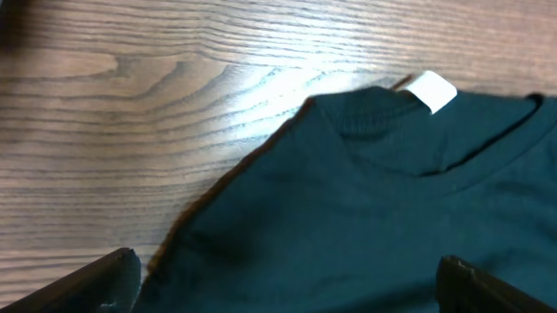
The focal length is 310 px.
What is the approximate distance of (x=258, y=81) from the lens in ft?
0.69

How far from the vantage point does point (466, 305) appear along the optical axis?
0.08 metres

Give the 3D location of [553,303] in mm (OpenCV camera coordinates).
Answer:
(249, 134, 271)

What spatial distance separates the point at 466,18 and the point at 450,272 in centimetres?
21.9

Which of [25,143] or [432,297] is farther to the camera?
[432,297]

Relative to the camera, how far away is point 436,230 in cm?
24.4

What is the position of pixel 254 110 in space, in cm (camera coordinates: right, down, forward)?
(-1.6, -3.1, 21.2)

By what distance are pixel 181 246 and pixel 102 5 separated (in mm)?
155

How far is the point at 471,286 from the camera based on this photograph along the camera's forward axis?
0.08 meters

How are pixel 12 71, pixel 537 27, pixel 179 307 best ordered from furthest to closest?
1. pixel 537 27
2. pixel 179 307
3. pixel 12 71

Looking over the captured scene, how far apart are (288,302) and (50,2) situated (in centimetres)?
24.8

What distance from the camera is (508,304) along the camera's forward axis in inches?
2.50

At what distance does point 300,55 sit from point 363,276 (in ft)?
0.57

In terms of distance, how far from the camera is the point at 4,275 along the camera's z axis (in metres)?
0.20

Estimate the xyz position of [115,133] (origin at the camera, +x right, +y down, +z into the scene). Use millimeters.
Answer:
(-102, -14, 199)

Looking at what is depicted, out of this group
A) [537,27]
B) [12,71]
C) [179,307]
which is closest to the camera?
[12,71]

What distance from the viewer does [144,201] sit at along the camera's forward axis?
0.680 ft

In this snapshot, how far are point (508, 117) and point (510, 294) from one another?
0.22 meters

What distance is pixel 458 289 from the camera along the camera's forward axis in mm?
82

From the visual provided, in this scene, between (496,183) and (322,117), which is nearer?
(322,117)

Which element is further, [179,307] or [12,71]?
[179,307]

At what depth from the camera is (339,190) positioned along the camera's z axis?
0.22m

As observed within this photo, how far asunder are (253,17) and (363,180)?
13.5 centimetres
